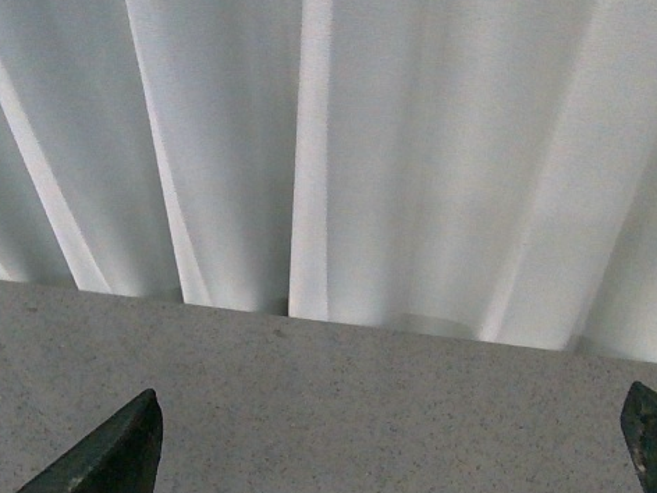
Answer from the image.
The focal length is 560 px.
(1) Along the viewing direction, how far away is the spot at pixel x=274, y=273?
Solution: 0.594 m
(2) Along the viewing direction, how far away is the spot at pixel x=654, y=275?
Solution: 0.489 m
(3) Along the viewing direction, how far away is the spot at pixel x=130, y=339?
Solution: 0.583 m
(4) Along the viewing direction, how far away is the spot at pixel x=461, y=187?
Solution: 0.484 m
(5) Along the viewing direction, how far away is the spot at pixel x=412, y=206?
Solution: 0.504 m
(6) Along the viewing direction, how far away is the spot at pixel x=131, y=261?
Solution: 0.618 m
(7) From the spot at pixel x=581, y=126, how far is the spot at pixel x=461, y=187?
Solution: 0.111 m
